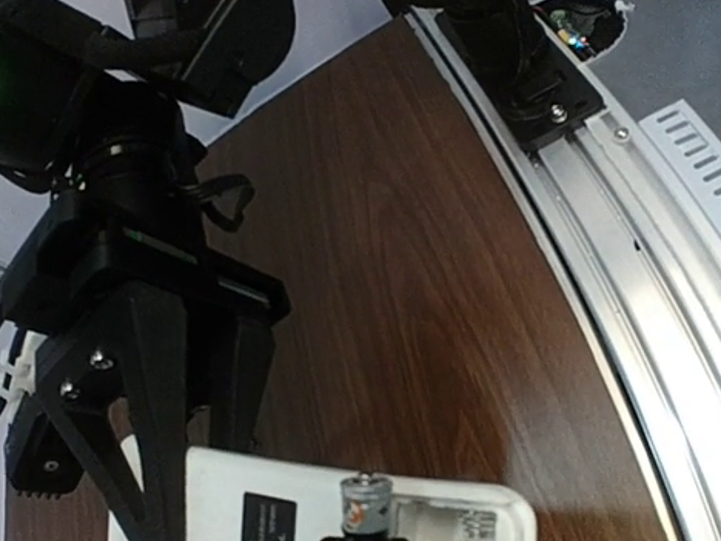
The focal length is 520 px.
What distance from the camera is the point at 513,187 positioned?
339 mm

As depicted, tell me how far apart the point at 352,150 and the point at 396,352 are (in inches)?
7.50

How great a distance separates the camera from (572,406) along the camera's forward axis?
0.848ft

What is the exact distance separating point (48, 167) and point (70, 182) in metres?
0.011

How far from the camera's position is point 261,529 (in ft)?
0.358

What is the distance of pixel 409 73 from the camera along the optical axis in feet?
1.460

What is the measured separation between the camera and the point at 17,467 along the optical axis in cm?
17.6

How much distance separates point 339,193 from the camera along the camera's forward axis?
0.421 metres

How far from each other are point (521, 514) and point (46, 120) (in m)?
0.193

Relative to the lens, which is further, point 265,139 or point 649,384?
point 265,139

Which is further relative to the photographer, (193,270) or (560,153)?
(560,153)

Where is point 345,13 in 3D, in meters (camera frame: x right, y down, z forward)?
(-0.016, -0.286, 0.530)

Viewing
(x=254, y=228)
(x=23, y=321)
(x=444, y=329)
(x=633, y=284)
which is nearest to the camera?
(x=23, y=321)

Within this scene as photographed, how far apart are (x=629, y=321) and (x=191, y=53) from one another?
0.255m

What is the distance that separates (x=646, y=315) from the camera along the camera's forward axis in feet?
0.842

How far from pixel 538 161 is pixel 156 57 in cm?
25.8

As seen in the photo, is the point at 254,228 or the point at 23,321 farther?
the point at 254,228

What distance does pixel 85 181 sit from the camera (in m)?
0.177

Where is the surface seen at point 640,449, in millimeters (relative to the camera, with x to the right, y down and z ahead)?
(144, 91, 229)

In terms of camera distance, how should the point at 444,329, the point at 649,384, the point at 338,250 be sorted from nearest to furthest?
1. the point at 649,384
2. the point at 444,329
3. the point at 338,250

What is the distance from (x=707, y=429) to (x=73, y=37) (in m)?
0.331

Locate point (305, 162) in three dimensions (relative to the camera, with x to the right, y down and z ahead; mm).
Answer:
(-49, -98, 463)

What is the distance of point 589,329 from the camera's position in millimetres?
272
